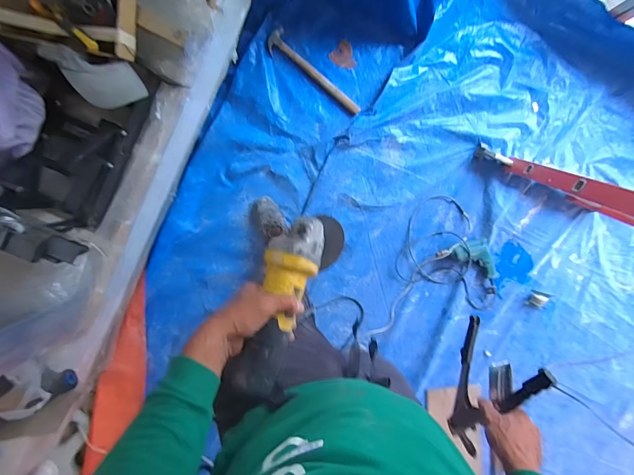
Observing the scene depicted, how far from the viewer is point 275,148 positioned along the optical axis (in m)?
1.386

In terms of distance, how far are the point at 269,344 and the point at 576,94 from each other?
5.574ft

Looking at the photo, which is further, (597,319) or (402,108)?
(597,319)

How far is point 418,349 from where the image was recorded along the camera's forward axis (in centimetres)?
147.6

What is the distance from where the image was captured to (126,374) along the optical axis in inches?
54.03

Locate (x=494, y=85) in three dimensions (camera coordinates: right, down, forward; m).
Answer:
(0.726, -0.621, 1.397)

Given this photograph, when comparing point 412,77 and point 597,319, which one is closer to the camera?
point 412,77

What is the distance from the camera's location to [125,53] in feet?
2.631

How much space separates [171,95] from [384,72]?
86.8 centimetres

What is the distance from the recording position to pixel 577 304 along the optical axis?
1516mm

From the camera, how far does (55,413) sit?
1023 millimetres

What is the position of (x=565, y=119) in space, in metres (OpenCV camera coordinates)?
(1.053, -0.499, 1.453)

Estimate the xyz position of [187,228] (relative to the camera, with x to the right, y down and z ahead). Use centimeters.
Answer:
(-51.3, -3.6, 136.0)

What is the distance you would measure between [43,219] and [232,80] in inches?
31.87

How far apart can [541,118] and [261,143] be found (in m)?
1.180

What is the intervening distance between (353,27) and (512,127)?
765mm

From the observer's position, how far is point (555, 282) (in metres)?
1.495

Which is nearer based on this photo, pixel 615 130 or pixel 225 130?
pixel 225 130

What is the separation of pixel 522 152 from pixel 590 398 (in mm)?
1175

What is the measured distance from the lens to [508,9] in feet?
4.530

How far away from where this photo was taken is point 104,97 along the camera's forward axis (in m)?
0.783
